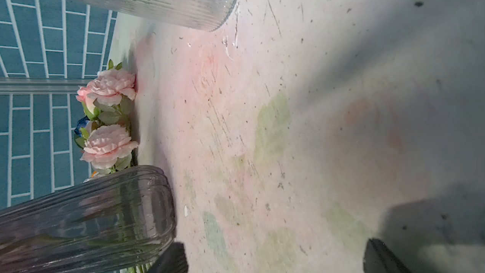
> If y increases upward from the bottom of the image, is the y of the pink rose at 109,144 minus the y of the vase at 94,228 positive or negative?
positive
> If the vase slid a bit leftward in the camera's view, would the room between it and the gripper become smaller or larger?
larger
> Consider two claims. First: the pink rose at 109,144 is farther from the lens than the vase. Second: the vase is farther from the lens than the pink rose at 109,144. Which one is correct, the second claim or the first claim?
the first claim
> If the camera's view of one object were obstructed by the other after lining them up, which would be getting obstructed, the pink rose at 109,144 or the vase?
the pink rose
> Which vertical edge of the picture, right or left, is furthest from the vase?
right
